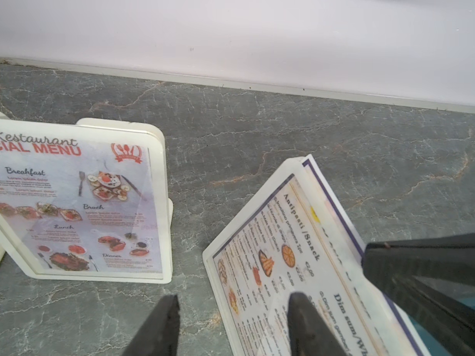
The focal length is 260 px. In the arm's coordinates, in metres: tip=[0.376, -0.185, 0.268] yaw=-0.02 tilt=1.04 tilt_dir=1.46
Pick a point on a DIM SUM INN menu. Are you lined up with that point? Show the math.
DIM SUM INN menu: pixel (290, 245)
Spot straight below the gripper: (196, 330)
Offset right in the image ≈ 0.059 m
Offset up in the image ≈ 0.047 m
Image right, in the arm's axes = (cos(yaw), sin(yaw)) = (cos(-0.02), sin(-0.02)) = (1.000, -0.020)
Image up, in the arm's axes = (-sin(yaw), cos(yaw)) = (0.020, 1.000)
Move = offset right × image right + offset up × image up = 0.059 × (1.000, -0.020) + 0.047 × (0.020, 1.000) = (0.060, 0.046) m
New position = tip + move = (0.376, -0.185) + (0.060, 0.046) = (0.436, -0.139) m
Length of the move = √(0.060² + 0.046²) = 0.076 m
Lined up (within 0.02 m)? 0.076 ≥ 0.02, so no
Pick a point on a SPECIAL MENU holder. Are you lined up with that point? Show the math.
SPECIAL MENU holder: pixel (64, 189)
Spot straight below the gripper: (196, 330)
Offset right in the image ≈ -0.119 m
Offset up in the image ≈ 0.089 m
Image right, in the arm's axes = (cos(yaw), sin(yaw)) = (cos(-0.02), sin(-0.02)) = (1.000, -0.020)
Image up, in the arm's axes = (-sin(yaw), cos(yaw)) = (0.020, 1.000)
Move = offset right × image right + offset up × image up = -0.119 × (1.000, -0.020) + 0.089 × (0.020, 1.000) = (-0.117, 0.091) m
New position = tip + move = (0.376, -0.185) + (-0.117, 0.091) = (0.259, -0.094) m
Length of the move = √((-0.117)² + 0.091²) = 0.148 m
Lined up (within 0.02 m)? 0.148 ≥ 0.02, so no
